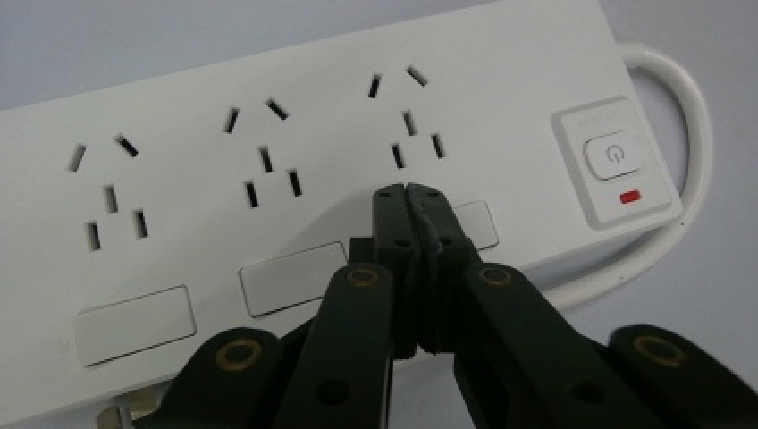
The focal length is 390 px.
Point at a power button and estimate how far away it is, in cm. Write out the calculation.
Pixel: (612, 151)
Edges: (608, 135), (618, 176)
Size in the image = sqrt((618 - 608)^2 + (176 - 135)^2) = 42 px
True size ≈ 1.3 cm
Depth = focal length * true size / size in the image = 390 * 1.3 / 42 = 12.1 cm
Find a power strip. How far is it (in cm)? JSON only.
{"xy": [193, 177], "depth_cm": 11.1}
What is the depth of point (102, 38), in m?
0.142
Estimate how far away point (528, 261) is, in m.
0.114
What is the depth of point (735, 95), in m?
0.155
